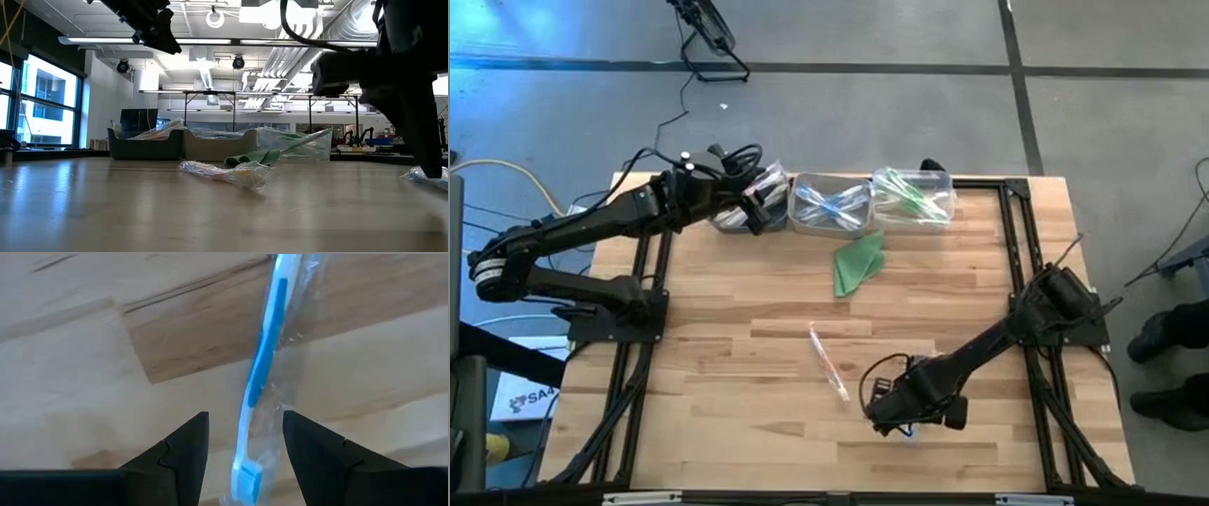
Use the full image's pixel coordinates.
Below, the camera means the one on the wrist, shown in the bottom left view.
the wrapped blue toothbrush located at (262, 387) offset from the gripper tips along pointing direction:
2 cm
